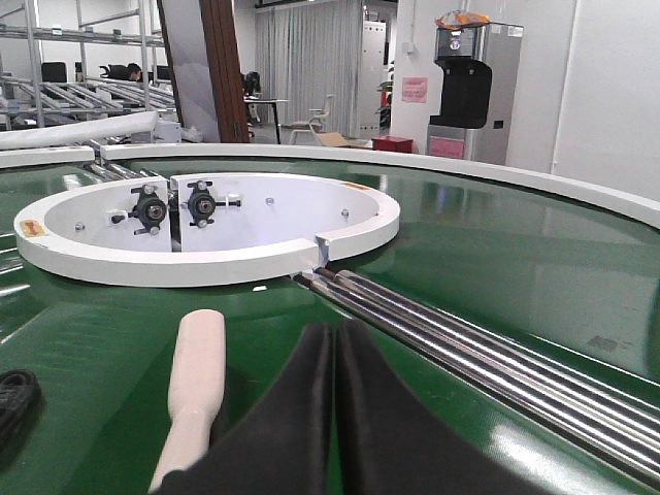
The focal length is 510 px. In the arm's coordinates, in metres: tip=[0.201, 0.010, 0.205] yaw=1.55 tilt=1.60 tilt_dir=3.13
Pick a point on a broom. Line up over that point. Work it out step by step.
Broom: at (194, 383)
Spot straight below the gripper: below the picture
Error right in the picture ≈ -0.086 m
Error up in the picture ≈ 0.192 m
Picture right, in the arm's axes = (cos(yaw), sin(yaw)) = (cos(1.55), sin(1.55)) = (0.021, 1.000)
Picture up, in the arm's axes = (-sin(yaw), cos(yaw)) = (-1.000, 0.021)
Move = error right × picture right + error up × picture up = -0.086 × (0.021, 1.000) + 0.192 × (-1.000, 0.021) = (-0.194, -0.082) m
Target = tip + move = (0.201, 0.010) + (-0.194, -0.082) = (0.007, -0.072) m
Distance to move = √((-0.194)² + (-0.082)²) = 0.211 m
Lined up to begin with (within 0.02 m)? 0.211 ≥ 0.02, so no
